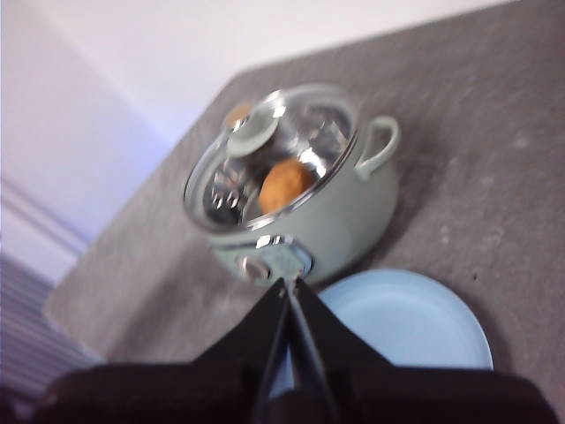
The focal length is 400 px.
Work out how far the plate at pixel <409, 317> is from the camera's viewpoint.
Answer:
38.8 cm, roughly.
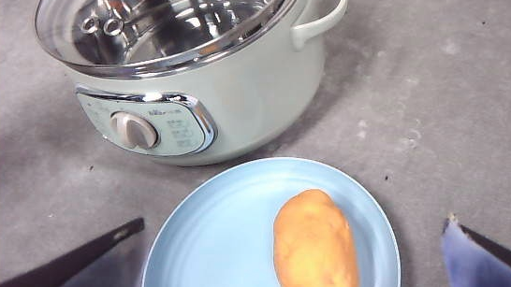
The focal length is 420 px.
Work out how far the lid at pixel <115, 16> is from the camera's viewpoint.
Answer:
44.0 cm, roughly.
